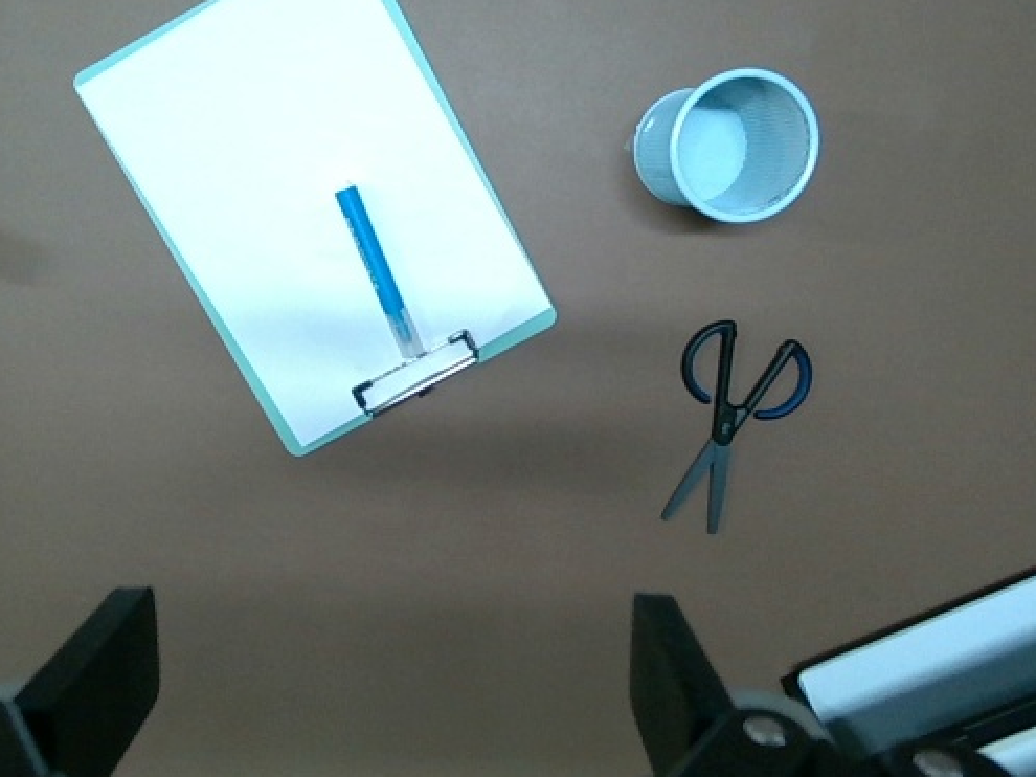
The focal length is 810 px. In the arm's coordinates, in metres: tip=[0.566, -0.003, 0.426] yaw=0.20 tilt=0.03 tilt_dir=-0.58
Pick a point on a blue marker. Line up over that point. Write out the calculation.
Blue marker: pixel (363, 233)
Going straight down, the gripper lands at: (421, 322)
Offset right in the picture ≈ -0.039 m
Offset up in the picture ≈ 0.065 m
Picture right, in the arm's axes = (cos(yaw), sin(yaw)) = (cos(0.20), sin(0.20)) = (0.980, 0.199)
Picture up, in the arm's axes = (-sin(yaw), cos(yaw)) = (-0.199, 0.980)
Move = offset right × picture right + offset up × picture up = -0.039 × (0.980, 0.199) + 0.065 × (-0.199, 0.980) = (-0.051, 0.056) m
Goal = tip + move = (0.566, -0.003) + (-0.051, 0.056) = (0.515, 0.053) m
Length of the move = √((-0.051)² + 0.056²) = 0.076 m
Lined up already (within 0.02 m)? 0.076 ≥ 0.02, so no
